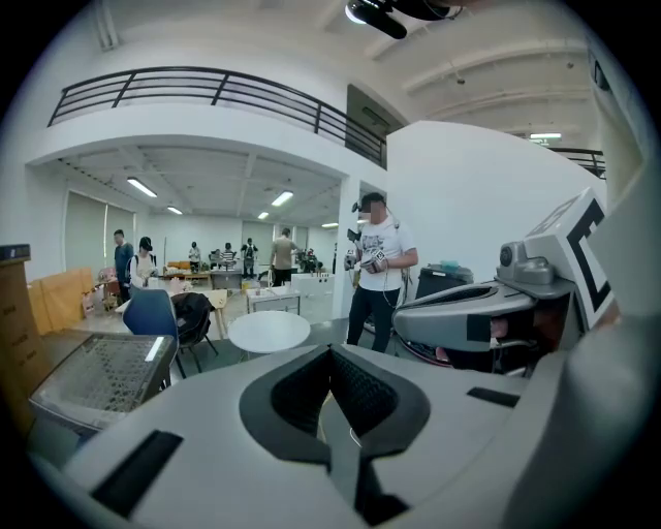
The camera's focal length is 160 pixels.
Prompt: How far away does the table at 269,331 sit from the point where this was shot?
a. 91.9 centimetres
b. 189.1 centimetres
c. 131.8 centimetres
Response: a. 91.9 centimetres

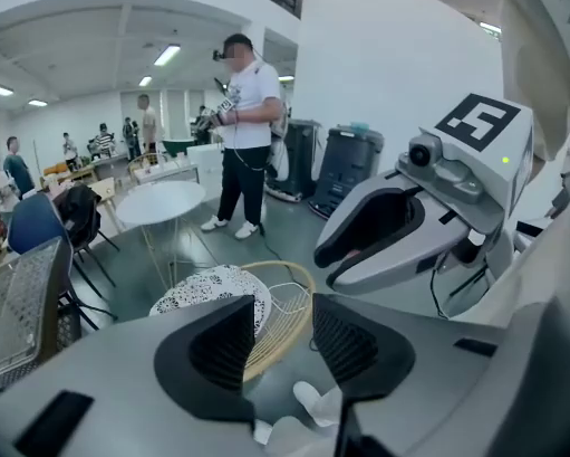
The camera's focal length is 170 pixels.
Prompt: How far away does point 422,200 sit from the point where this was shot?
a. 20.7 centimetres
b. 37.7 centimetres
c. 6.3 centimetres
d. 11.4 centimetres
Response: d. 11.4 centimetres

